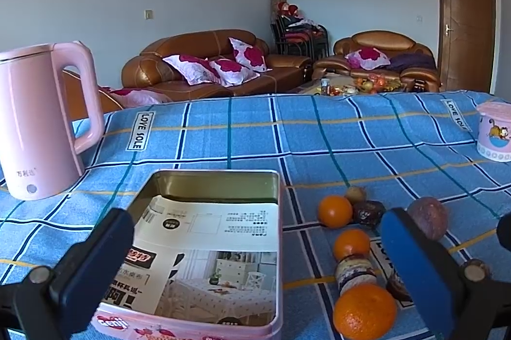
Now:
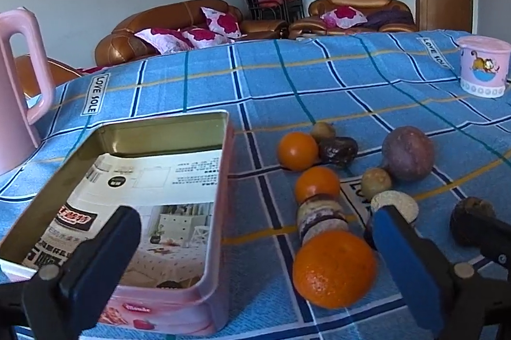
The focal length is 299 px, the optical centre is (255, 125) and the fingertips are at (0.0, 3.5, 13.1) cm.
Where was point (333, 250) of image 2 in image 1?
[366, 299]
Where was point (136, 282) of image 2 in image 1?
[200, 317]
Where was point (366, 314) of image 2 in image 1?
out of view
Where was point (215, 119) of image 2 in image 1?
[266, 177]
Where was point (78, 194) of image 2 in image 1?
[137, 233]
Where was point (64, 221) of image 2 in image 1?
[127, 259]
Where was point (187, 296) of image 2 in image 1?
[261, 332]
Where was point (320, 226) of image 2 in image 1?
[356, 280]
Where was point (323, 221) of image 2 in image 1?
[359, 276]
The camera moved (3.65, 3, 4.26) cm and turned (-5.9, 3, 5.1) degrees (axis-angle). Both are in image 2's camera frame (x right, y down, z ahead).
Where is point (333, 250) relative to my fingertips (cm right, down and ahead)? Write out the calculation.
Same point in image 1: (366, 299)
Lens distortion: too large to triangulate
Depth by eye ≈ 14.0 cm
Right of the camera ≈ 4.0 cm
Down from the camera ≈ 6.4 cm
Offset = (right, down, depth) - fingertips = (4.0, 6.4, 14.0) - (0.0, 3.5, 13.1) = (4.0, 2.9, 0.9) cm
Is that point where the fingertips would close? no
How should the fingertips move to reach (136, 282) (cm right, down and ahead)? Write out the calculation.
Same point in image 1: (200, 317)
Lens distortion: too large to triangulate
Depth by eye ≈ 16.3 cm
Right of the camera ≈ -7.7 cm
Down from the camera ≈ 10.2 cm
Offset = (right, down, depth) - fingertips = (-7.7, 10.2, 16.3) - (0.0, 3.5, 13.1) = (-7.7, 6.7, 3.2) cm
Is that point where the fingertips would close? no
